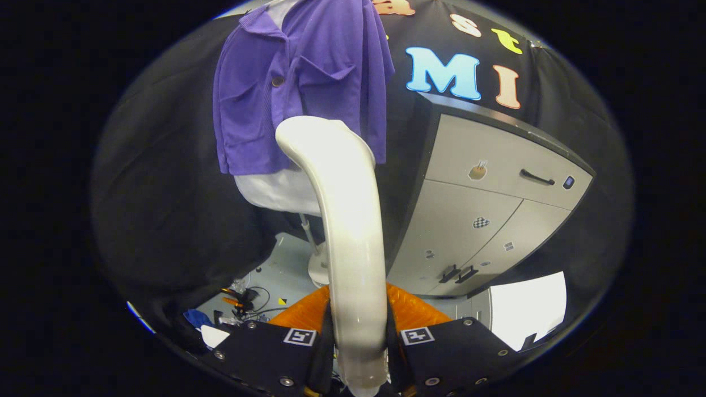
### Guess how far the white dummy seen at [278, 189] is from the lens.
387 mm

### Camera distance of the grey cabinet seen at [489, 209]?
345 mm

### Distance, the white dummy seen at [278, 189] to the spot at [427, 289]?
890 mm

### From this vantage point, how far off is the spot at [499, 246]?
434 mm

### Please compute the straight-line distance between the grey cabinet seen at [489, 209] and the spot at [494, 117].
239 mm

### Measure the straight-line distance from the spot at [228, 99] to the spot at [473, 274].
1025 mm

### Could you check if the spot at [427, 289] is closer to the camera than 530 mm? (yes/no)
No

